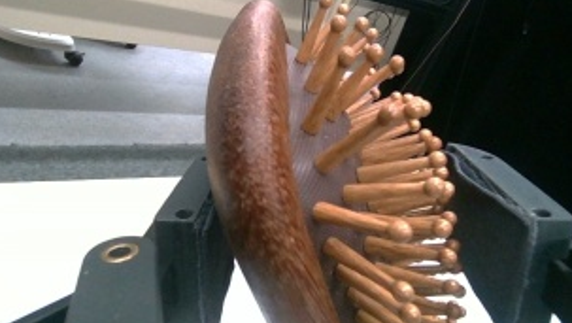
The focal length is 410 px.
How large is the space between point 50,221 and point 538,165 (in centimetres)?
132.9

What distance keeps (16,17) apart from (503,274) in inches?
52.04

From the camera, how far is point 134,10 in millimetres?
1188

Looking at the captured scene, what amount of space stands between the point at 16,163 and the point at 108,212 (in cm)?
101.9

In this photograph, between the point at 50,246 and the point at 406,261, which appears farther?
the point at 50,246

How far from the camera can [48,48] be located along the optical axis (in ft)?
5.170

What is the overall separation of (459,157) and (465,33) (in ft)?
4.322

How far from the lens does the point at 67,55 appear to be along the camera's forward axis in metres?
1.612

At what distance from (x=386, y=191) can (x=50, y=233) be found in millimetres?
274

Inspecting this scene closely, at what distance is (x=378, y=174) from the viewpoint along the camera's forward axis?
9.6cm

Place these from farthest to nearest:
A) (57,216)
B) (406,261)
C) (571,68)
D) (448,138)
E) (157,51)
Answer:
1. (157,51)
2. (448,138)
3. (571,68)
4. (57,216)
5. (406,261)

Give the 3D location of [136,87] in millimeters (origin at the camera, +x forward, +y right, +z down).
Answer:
(1645, -594, -295)

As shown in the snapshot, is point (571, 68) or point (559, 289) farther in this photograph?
point (571, 68)

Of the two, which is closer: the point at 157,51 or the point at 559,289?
the point at 559,289

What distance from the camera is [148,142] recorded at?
1393 millimetres

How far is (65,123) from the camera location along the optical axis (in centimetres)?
133.5

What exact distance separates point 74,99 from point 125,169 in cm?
40.3

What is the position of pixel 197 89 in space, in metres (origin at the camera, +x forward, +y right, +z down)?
(1.796, -0.386, -0.314)

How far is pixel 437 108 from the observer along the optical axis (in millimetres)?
1411

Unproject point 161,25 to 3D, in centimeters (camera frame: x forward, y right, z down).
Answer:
(124.3, -37.7, -41.3)

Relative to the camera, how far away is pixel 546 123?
3.945 ft

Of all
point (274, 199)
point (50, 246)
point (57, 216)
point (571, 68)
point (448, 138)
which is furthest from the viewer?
point (448, 138)

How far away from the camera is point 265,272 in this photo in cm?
6.6
